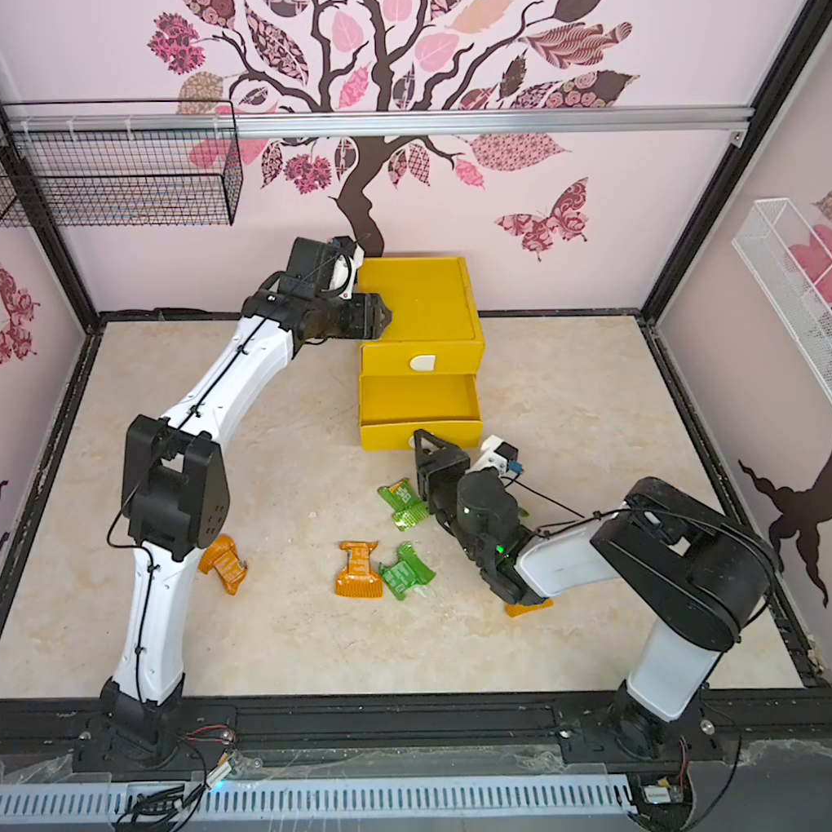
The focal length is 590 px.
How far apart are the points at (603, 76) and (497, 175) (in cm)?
21.5
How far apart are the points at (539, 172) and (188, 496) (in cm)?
82.4
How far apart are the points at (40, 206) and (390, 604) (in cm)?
88.6
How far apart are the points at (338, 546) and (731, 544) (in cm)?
54.2
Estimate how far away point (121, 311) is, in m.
1.26
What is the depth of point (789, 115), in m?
0.91
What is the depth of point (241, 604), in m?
0.87
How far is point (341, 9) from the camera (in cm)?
85.1
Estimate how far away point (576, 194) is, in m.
1.08
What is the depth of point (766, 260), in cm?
92.1
